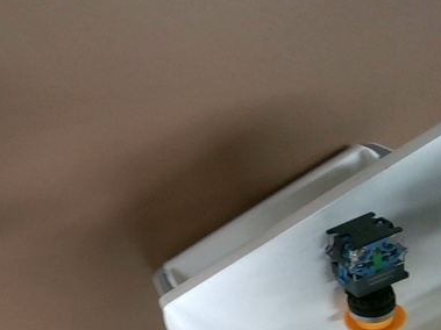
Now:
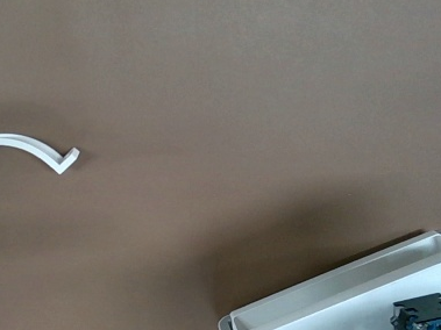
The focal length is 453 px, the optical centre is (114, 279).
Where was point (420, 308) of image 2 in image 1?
[354, 232]
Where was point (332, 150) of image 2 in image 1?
[243, 69]
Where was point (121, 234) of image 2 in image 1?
[30, 198]
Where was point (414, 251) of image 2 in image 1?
[342, 170]
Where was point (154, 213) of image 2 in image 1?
[61, 169]
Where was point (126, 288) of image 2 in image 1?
[48, 257]
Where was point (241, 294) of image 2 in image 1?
[173, 242]
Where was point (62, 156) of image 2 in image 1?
out of view
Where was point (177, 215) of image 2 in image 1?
[87, 167]
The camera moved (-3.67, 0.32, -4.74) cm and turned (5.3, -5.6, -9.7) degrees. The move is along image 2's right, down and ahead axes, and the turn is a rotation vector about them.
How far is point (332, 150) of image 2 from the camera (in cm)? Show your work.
In image 1: (243, 69)
Lens distortion: small
With the camera's turn undone = (243, 69) rotated by (-5.3, 5.6, 9.7) degrees = (317, 139)
Shift in x = 317 − 332 = -15 px
Pixels from centre = 317 − 114 = 203 px
Depth = (focal length × move right − pixels from centre × move ahead) ÷ shift = (453 × (-3.67) − 203 × (-4.74)) ÷ (-15) = (-1662.51 − (-962.22)) ÷ (-15) = -700.29 ÷ (-15) = 46.7 cm
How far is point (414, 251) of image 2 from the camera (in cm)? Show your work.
In image 1: (342, 170)
Lens distortion: small
With the camera's turn undone = (342, 170) rotated by (-5.3, 5.6, 9.7) degrees = (409, 254)
Shift in x = 409 − 414 = -5 px, too small to triangulate
Depth by eye ≈ 50.4 cm
